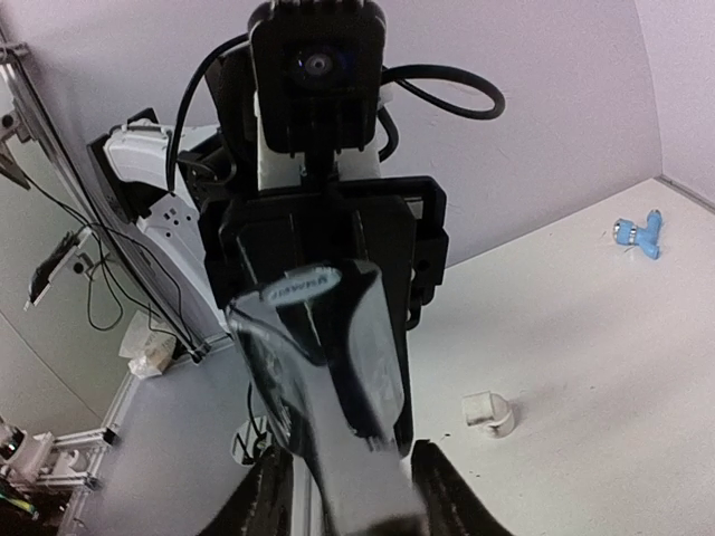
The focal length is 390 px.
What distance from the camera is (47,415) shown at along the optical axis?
1534mm

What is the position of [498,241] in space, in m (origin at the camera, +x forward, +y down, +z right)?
(0.670, -0.049, 0.273)

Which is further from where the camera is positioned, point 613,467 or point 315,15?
point 613,467

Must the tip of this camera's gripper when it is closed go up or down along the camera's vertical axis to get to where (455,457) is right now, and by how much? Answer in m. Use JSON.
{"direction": "down", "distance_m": 0.157}

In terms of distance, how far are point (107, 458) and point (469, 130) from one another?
91.7 centimetres

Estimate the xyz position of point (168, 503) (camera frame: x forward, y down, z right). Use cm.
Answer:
(47.4, 36.2, -28.0)

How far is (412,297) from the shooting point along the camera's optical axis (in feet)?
0.56

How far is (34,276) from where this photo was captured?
1.694ft

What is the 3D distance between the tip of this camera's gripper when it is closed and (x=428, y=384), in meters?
0.42

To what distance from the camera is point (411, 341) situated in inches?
22.25

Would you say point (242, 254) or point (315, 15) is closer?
point (315, 15)

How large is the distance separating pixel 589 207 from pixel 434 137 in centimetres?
32.8

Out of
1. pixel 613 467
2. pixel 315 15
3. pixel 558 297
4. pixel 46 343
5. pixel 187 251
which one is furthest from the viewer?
pixel 46 343

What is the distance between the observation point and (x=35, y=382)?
55.09 inches

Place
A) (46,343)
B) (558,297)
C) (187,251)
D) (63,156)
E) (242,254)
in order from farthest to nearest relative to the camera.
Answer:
(46,343)
(63,156)
(558,297)
(187,251)
(242,254)

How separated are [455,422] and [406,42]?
525mm

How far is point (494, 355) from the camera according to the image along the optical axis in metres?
0.47

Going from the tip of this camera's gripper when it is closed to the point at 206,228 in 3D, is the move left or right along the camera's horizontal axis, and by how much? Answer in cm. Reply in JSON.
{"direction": "left", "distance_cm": 6.0}

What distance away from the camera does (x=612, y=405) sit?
1.084 feet

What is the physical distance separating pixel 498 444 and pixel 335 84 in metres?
0.40

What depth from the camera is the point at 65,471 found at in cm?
60.0

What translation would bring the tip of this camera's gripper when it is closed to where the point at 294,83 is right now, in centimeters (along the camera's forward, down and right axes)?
(0.7, -10.4, -1.8)

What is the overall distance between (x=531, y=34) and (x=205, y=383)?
849mm

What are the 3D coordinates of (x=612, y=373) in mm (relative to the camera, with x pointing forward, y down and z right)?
(360, 120, 302)

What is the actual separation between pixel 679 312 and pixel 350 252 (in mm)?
479

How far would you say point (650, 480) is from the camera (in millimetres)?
246

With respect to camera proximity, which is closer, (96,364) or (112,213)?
(112,213)
